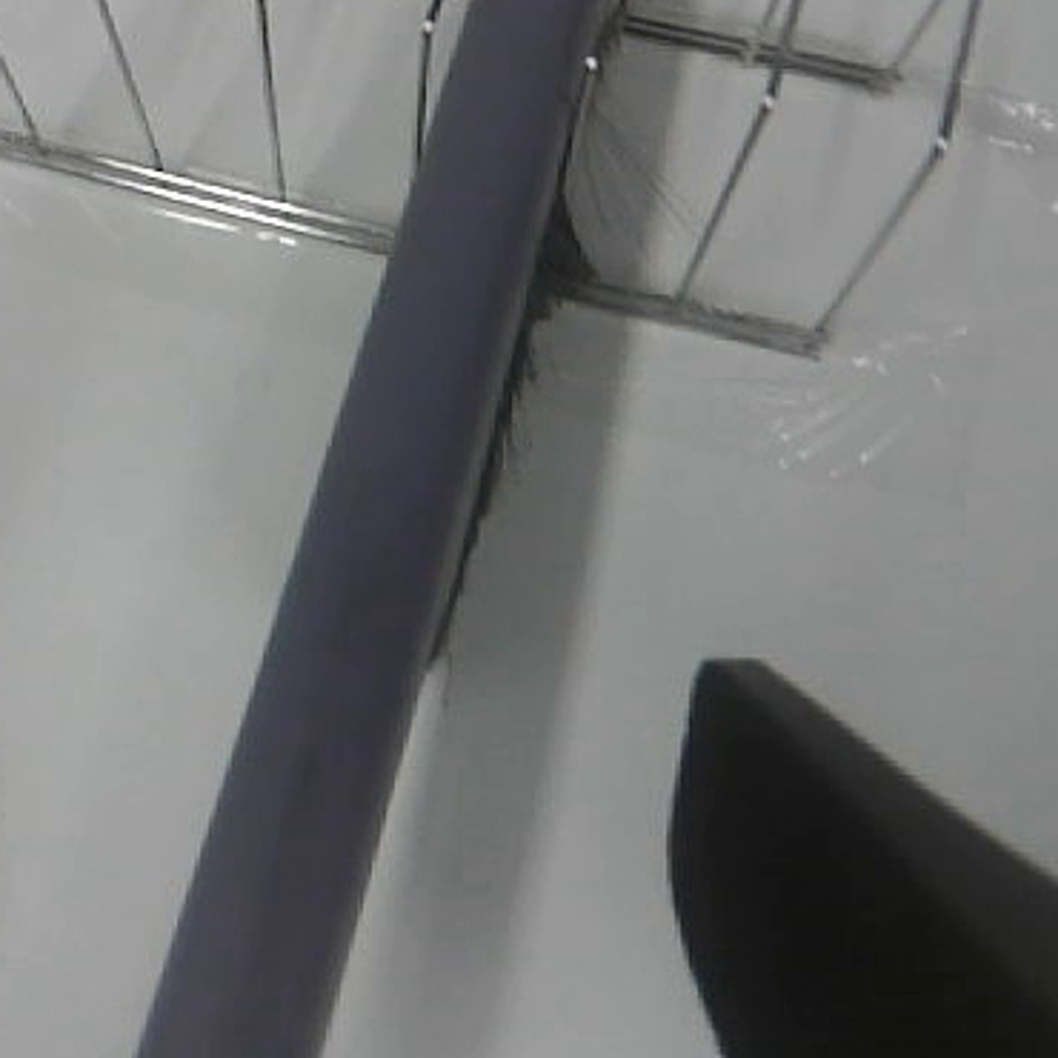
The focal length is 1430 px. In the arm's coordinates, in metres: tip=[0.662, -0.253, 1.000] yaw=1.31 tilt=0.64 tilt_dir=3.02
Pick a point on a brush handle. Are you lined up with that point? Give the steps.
Brush handle: pixel (233, 1039)
Where the gripper would land if lowered vertically: (386, 776)
Offset right in the image ≈ -0.025 m
Offset up in the image ≈ -0.040 m
Image right, in the arm's axes = (cos(yaw), sin(yaw)) = (cos(1.31), sin(1.31)) = (0.258, 0.966)
Image up, in the arm's axes = (-sin(yaw), cos(yaw)) = (-0.966, 0.258)
Move = offset right × image right + offset up × image up = -0.025 × (0.258, 0.966) + (-0.040) × (-0.966, 0.258) = (0.032, -0.034) m
Target = tip + move = (0.662, -0.253) + (0.032, -0.034) = (0.694, -0.287) m
Distance to move = √(0.032² + (-0.034)²) = 0.047 m
Lined up (within 0.02 m)? 0.047 ≥ 0.02, so no
